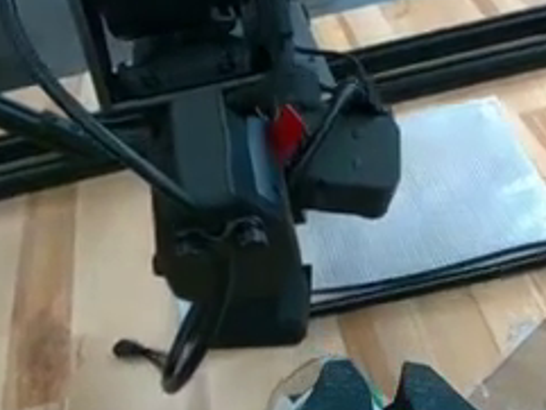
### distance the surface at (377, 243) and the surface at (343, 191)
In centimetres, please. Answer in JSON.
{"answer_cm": 17.2}

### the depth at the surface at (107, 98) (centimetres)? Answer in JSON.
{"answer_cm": 30.6}

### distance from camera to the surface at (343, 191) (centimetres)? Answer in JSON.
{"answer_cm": 37.9}

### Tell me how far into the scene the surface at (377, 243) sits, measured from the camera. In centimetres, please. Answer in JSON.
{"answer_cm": 54.2}

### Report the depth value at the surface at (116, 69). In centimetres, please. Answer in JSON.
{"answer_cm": 31.5}

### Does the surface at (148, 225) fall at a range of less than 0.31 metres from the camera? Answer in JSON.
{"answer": false}

